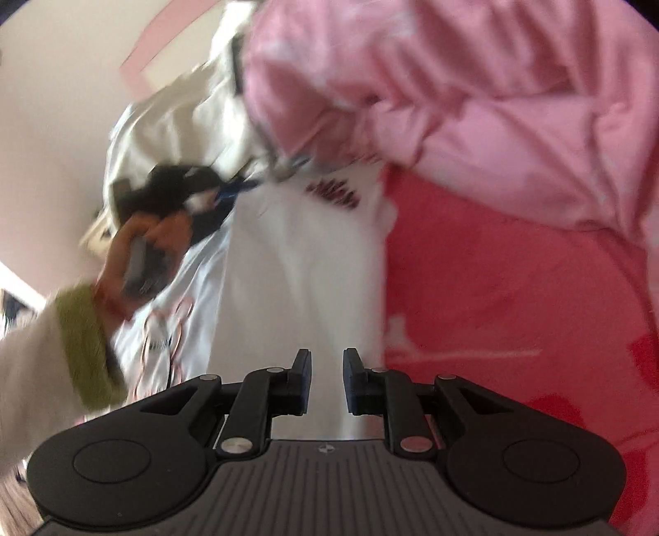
From the camera, how far is the red blanket seen at (514, 309)?
Answer: 156 millimeters.
Which is nearer to us in this shot, the spot at pixel (156, 300) or the spot at pixel (447, 134)?
Answer: Should be the spot at pixel (447, 134).
Estimate the camera's range to the spot at pixel (221, 133).
Answer: 417 millimeters.
Is the camera more than 940 millimeters away from the spot at pixel (136, 157)?
Answer: no
Estimate the distance between the camera and the thin pink line drawing seen at (164, 330).
Answer: About 340 millimeters.
